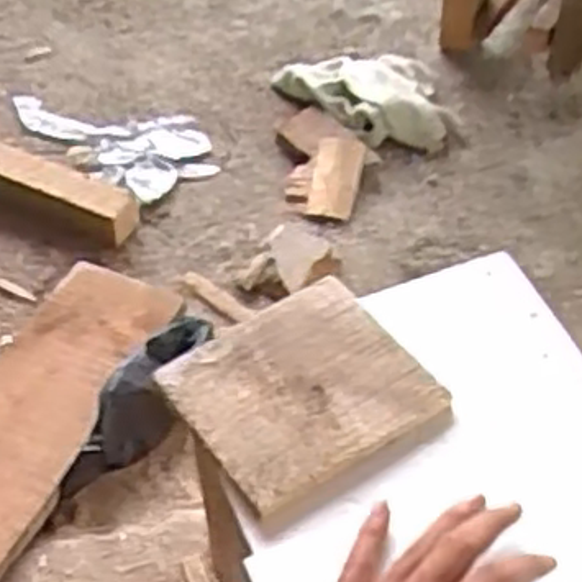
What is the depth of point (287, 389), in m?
0.596
